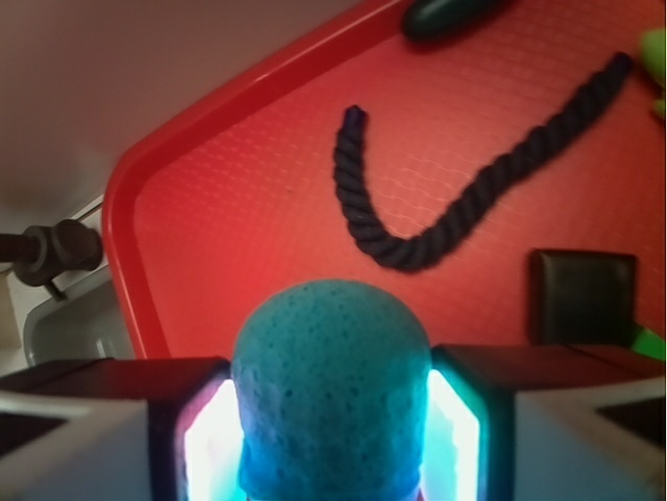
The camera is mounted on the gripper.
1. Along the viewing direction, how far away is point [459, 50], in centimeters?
20.2 centimeters
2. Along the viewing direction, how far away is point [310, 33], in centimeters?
22.3 centimeters
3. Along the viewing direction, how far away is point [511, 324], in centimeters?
18.8 centimeters
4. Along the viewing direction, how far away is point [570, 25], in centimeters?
18.2 centimeters
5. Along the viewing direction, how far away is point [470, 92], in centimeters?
20.0 centimeters
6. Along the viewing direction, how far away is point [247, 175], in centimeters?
24.1 centimeters
